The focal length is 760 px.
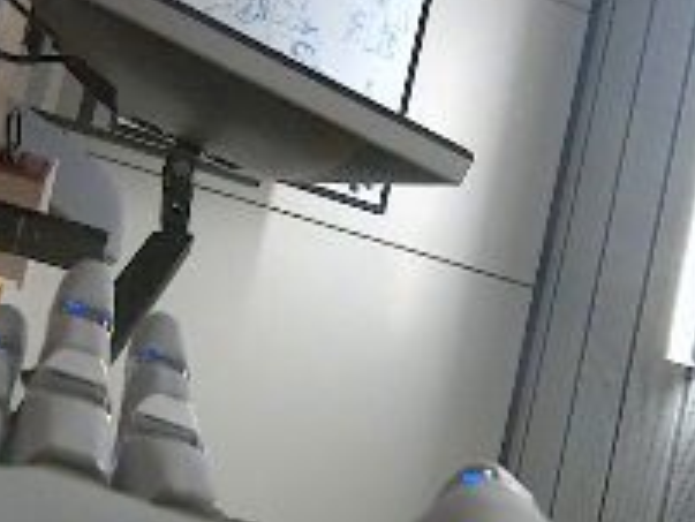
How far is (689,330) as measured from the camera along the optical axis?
71.54 inches

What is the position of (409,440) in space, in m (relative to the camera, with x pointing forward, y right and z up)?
(2.396, 0.169, -0.510)

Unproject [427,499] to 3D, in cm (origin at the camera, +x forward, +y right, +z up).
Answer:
(240.2, 22.1, -67.6)

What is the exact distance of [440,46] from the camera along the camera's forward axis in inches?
97.81

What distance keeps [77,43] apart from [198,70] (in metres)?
0.125

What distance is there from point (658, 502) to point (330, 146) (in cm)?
160.6

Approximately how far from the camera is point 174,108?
0.678 meters

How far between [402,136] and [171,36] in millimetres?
184

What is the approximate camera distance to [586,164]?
248.9cm

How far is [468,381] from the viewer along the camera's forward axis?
8.079 feet

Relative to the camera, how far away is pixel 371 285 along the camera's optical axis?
237.8 cm

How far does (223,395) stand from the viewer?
2225 mm

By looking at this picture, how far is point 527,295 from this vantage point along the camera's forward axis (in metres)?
2.540

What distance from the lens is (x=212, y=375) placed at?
221.7 centimetres

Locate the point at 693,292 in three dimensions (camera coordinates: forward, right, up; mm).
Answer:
(1829, 727, -66)
